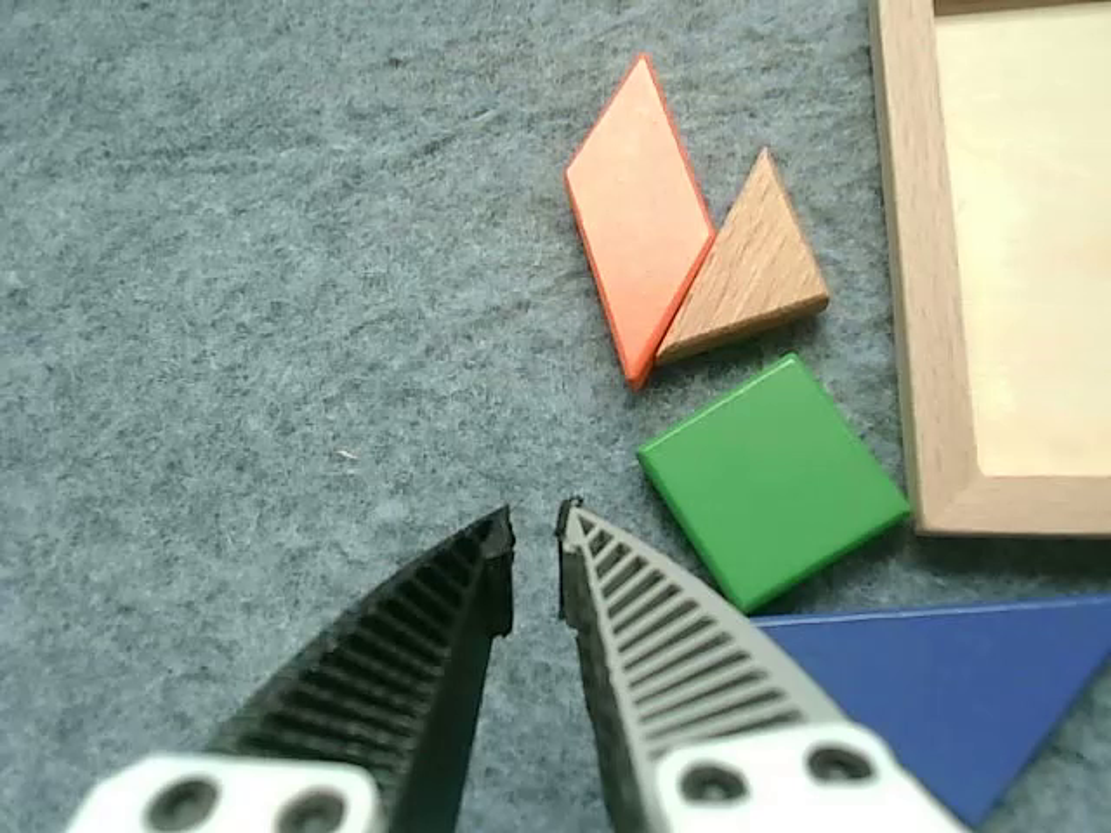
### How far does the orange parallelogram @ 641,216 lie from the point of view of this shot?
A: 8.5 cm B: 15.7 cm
B

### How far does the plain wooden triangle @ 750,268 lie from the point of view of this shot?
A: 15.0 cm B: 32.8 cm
A

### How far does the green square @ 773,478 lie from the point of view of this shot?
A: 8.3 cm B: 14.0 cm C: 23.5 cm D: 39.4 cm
B

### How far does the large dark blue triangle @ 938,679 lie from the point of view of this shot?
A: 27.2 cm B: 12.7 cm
B

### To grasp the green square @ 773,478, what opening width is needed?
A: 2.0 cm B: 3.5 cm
B

